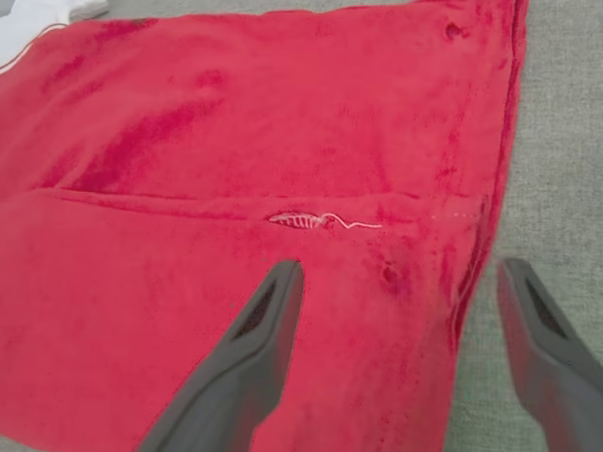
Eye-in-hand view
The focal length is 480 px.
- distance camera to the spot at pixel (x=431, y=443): 0.153 meters
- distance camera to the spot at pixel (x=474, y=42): 0.206 meters
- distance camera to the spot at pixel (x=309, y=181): 0.210 meters
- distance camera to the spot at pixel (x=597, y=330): 0.153 meters
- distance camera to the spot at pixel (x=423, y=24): 0.221 meters
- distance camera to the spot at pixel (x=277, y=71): 0.248 meters
